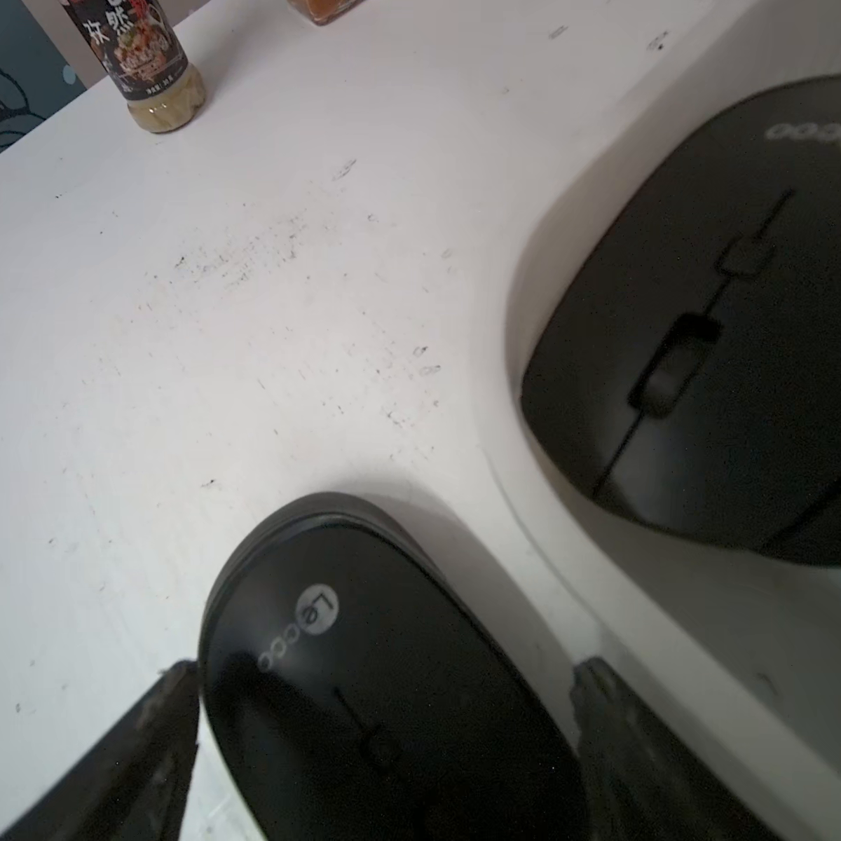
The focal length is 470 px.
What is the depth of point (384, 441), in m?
0.145
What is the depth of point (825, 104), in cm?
8.4
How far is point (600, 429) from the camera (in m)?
0.084
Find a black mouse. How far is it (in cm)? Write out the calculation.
Pixel: (373, 692)
Edges: (244, 800), (493, 642)
Size in pixels = √((493 − 244)² + (800 − 642)²) = 295 px
Physical size ≈ 5.7 cm
Depth = focal length × physical size / size in pixels = 470 × 5.7 / 295 = 9.1 cm
